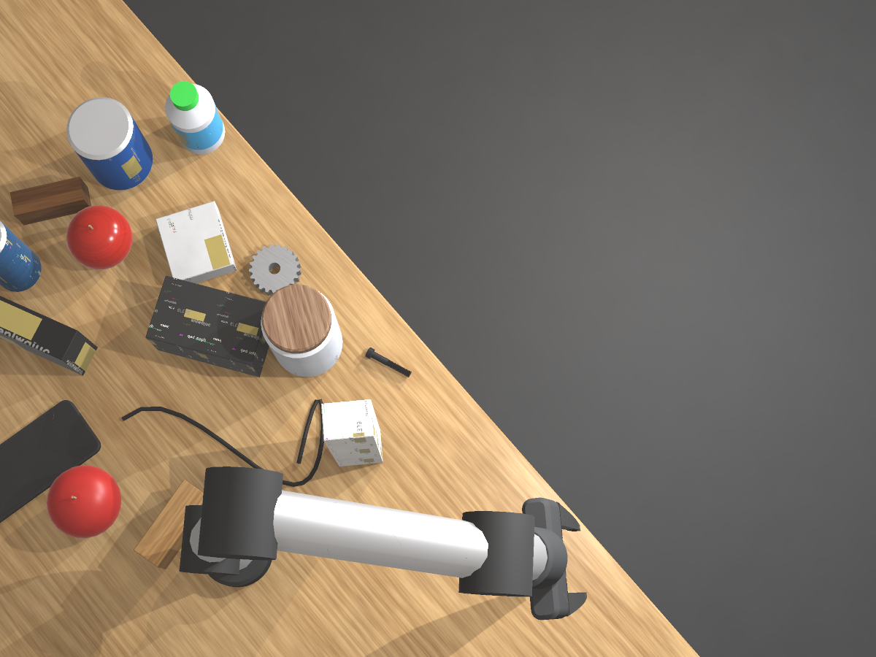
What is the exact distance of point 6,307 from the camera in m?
1.444

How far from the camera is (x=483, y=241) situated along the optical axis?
2.313m

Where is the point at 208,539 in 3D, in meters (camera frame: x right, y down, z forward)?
(-0.165, 0.152, 0.955)

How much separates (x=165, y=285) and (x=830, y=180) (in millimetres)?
1335

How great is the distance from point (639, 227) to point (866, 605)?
734 mm

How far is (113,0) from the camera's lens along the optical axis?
63.83 inches

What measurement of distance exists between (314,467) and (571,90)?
1130 mm

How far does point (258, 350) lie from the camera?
1.465 metres

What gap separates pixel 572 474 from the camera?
2.219m

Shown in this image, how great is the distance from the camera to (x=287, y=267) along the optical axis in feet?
5.006

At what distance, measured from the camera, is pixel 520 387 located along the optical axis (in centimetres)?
225.3

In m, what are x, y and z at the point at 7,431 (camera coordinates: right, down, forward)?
(-0.486, 0.117, 1.500)

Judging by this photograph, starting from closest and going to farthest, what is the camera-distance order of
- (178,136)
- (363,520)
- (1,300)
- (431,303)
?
(363,520) → (1,300) → (178,136) → (431,303)

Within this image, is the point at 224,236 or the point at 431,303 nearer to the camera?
the point at 224,236

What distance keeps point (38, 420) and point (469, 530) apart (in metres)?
0.663

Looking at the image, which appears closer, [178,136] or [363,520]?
[363,520]

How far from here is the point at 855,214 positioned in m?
2.321
